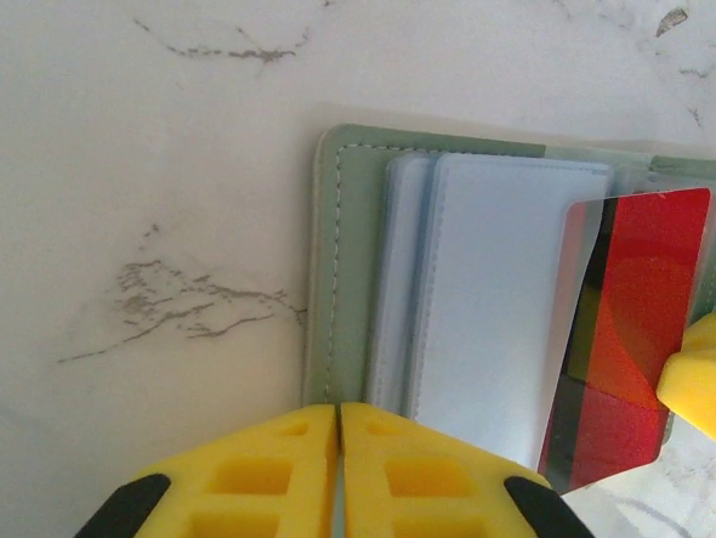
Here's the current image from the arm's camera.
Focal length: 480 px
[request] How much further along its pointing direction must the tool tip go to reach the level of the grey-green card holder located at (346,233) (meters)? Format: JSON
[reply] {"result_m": 0.009}
